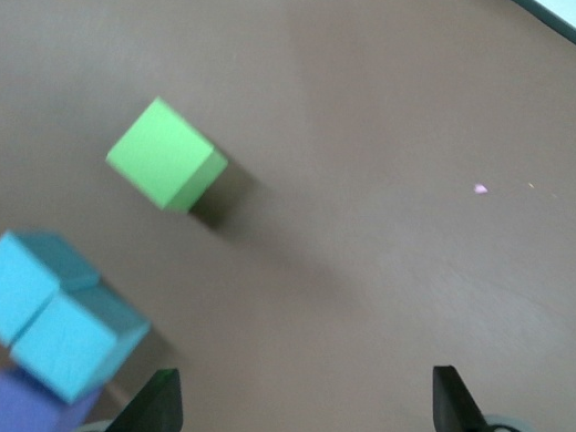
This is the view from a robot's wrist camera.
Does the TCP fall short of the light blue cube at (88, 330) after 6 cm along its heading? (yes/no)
Yes

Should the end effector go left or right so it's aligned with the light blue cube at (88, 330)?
left

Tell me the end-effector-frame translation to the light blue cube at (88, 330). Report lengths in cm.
17.5 to the left; 4.5 down; 15.5 forward

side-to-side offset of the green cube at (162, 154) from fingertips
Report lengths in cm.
12.1 to the left

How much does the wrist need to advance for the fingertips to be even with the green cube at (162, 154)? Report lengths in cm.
17.6

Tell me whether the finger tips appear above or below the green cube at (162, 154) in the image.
Below

